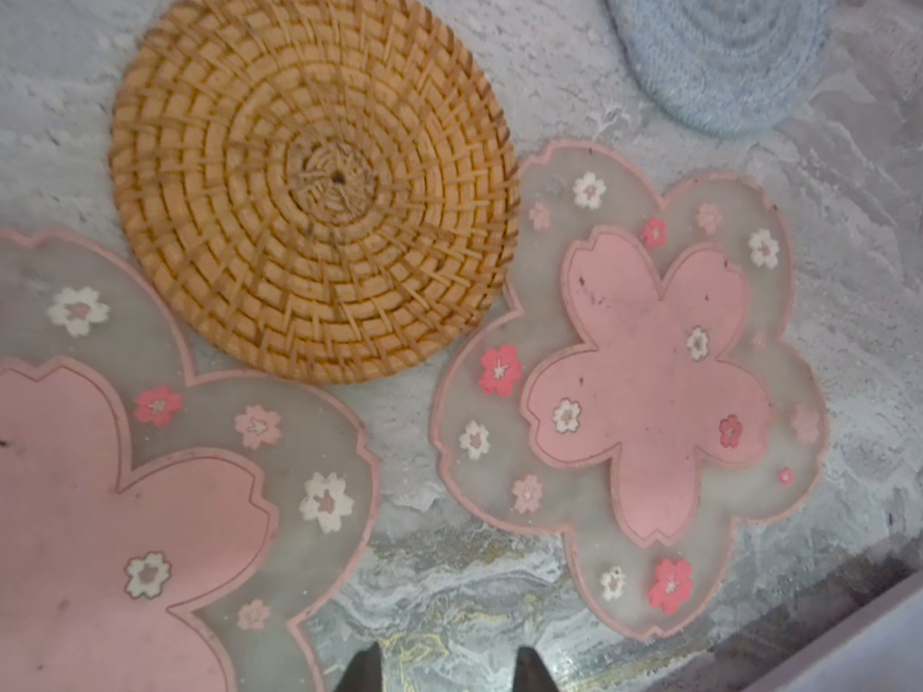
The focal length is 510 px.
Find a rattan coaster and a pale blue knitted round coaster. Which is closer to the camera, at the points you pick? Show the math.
Rattan coaster: at (314, 165), depth ≈ 13.8 cm
Pale blue knitted round coaster: at (721, 9), depth ≈ 18.1 cm
Compare the depths: 13.8 < 18.1
Closer: rattan coaster
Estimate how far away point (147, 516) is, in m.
0.128
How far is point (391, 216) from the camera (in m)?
0.143
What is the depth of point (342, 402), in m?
0.143
